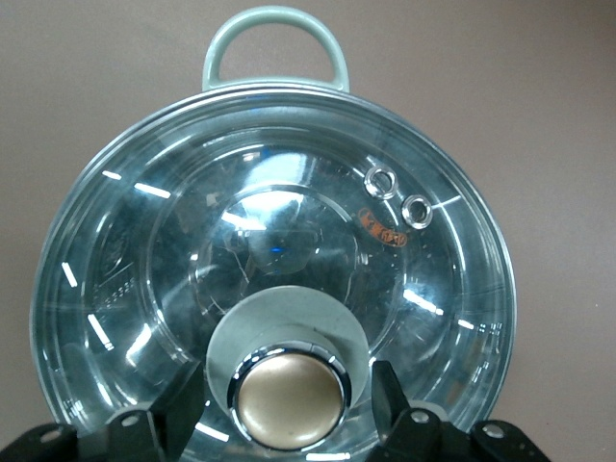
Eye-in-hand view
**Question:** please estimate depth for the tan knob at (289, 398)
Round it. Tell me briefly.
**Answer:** 14 cm, roughly.

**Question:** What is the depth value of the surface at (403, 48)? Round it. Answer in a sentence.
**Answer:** Its depth is about 30 cm.

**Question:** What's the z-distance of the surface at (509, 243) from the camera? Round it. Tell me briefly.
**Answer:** Depth: 34 cm.

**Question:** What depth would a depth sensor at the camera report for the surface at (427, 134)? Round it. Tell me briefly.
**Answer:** Approximately 32 cm.

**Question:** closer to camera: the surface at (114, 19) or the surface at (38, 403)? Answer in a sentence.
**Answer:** That's the surface at (114, 19).

